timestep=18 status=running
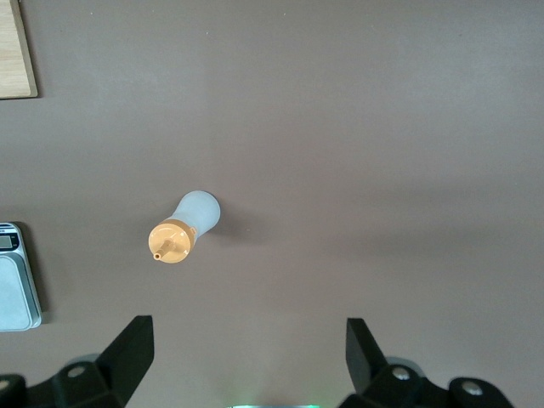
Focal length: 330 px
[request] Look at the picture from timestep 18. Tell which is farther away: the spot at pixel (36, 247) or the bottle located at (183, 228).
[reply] Of the spot at pixel (36, 247) and the bottle located at (183, 228), the more distant from the viewpoint is the spot at pixel (36, 247).
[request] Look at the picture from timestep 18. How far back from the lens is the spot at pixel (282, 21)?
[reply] The depth at the spot at pixel (282, 21) is 48.4 centimetres.
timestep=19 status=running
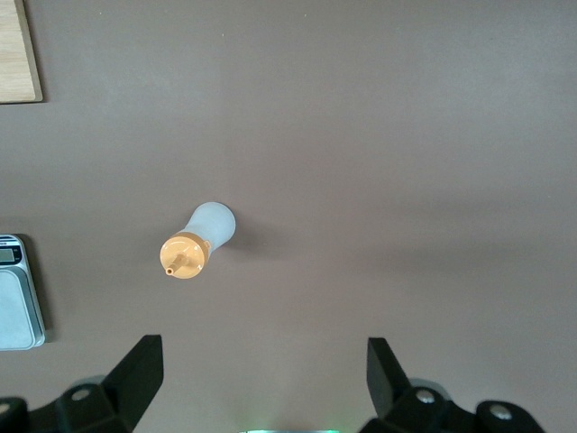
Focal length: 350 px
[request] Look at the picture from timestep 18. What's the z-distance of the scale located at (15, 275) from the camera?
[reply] Along the camera's viewing axis, the scale located at (15, 275) is 56.1 centimetres out.
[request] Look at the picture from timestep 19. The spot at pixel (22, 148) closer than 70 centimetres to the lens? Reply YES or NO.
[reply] YES
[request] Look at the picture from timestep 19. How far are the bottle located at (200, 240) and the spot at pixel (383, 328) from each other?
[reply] The distance separating the bottle located at (200, 240) and the spot at pixel (383, 328) is roughly 36.5 centimetres.
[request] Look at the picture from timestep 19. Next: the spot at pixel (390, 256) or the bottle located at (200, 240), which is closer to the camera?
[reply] Between the spot at pixel (390, 256) and the bottle located at (200, 240), the lens is nearest to the bottle located at (200, 240).
